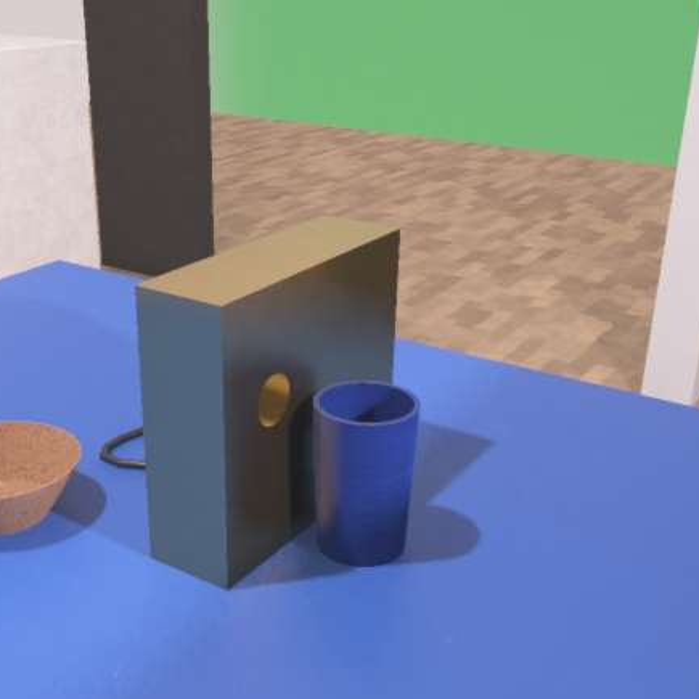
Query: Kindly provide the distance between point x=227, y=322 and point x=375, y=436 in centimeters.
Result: 11.3 centimeters
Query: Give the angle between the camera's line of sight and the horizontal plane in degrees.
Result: 22°
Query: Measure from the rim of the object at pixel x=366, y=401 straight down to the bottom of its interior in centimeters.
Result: 9.5 centimeters
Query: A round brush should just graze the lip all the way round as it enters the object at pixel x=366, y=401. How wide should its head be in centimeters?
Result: 5.8 centimeters
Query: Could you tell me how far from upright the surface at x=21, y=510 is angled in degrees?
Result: 31°
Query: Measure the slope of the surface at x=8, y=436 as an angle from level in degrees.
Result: 60°
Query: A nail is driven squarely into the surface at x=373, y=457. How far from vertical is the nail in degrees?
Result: 88°
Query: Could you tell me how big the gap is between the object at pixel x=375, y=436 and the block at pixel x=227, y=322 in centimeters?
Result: 0.5 centimeters
